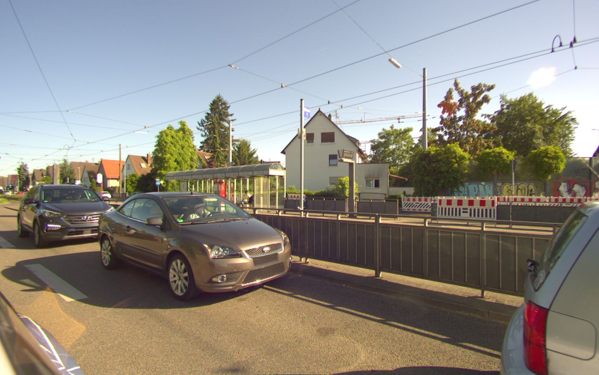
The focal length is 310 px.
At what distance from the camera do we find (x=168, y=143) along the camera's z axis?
48572mm

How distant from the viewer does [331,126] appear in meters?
39.3

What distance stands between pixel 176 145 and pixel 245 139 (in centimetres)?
2123

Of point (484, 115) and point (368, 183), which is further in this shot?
point (484, 115)

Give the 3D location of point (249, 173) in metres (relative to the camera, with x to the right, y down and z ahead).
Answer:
(-2.78, -0.78, 19.07)

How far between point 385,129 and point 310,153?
1034 inches

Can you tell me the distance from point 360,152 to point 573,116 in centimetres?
2699

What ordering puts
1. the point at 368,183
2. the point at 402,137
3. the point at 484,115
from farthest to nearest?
the point at 402,137
the point at 484,115
the point at 368,183

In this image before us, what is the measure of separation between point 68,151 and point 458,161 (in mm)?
33277

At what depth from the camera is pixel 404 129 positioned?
2283 inches

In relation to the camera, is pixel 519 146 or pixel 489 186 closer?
pixel 489 186

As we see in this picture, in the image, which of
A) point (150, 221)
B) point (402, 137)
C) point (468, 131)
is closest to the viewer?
point (150, 221)

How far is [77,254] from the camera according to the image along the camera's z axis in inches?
284

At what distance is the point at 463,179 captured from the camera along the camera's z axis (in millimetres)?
21786

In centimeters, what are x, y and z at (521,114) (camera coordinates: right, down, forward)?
(2923, -902, 4017)

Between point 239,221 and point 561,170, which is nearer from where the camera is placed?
point 239,221

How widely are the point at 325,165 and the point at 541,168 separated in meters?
22.9

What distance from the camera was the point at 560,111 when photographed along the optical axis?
4239cm

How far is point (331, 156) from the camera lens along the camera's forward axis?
1547 inches

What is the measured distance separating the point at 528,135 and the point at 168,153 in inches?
2009

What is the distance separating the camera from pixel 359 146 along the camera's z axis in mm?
46621

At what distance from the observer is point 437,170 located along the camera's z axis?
22.0 m

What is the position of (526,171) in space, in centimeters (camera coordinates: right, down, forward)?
(1515, -94, 2034)
